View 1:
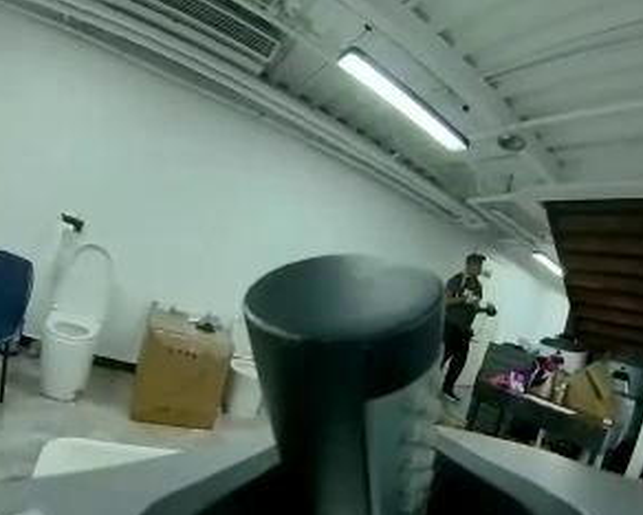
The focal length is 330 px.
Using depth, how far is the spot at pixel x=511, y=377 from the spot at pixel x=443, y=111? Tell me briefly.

Best guess: 7.6 feet.

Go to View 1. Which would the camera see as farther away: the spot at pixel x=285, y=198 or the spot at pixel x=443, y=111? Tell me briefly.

The spot at pixel x=285, y=198 sits farther back.

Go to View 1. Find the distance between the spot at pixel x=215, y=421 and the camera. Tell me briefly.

It's 7.4 feet away.

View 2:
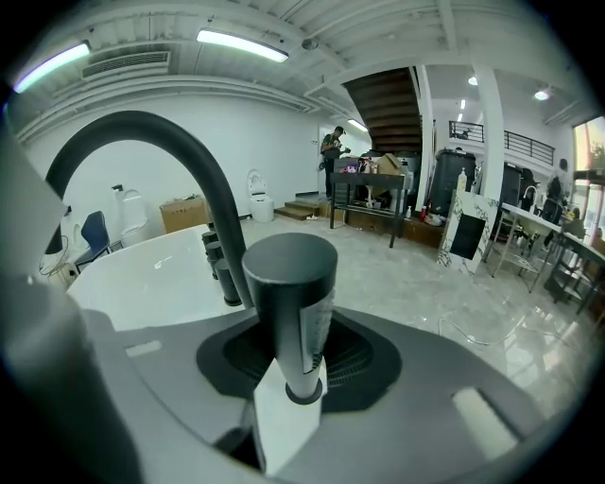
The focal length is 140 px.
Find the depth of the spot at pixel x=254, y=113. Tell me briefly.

It's roughly 7.8 feet from the lens.

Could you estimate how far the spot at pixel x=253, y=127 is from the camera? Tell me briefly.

8.1 feet from the camera.

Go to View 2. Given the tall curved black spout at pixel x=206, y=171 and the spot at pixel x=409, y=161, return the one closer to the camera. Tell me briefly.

The tall curved black spout at pixel x=206, y=171 is the nearer one.

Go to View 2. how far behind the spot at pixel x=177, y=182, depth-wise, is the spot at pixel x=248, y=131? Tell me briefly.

Close to 1.7 feet.

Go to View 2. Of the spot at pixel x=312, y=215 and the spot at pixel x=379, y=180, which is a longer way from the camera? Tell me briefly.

The spot at pixel x=312, y=215 is farther.

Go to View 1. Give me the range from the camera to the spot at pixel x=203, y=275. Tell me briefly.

It's 9.8 feet away.

